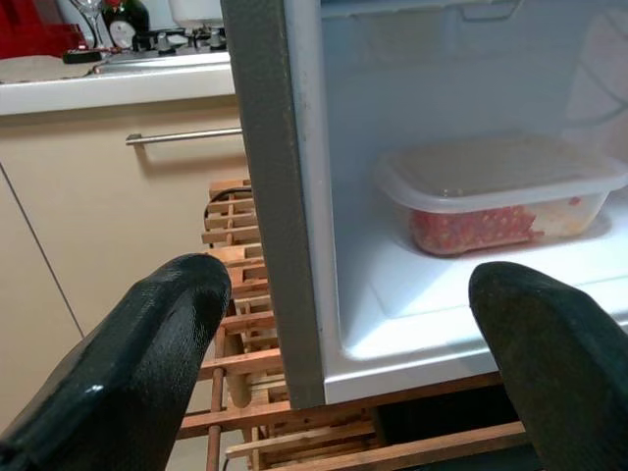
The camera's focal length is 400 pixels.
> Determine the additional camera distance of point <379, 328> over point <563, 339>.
190 millimeters.
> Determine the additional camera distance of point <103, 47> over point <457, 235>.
578 millimeters.
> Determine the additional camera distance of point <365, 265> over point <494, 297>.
225 millimeters.
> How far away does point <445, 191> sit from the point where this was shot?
293 millimeters.
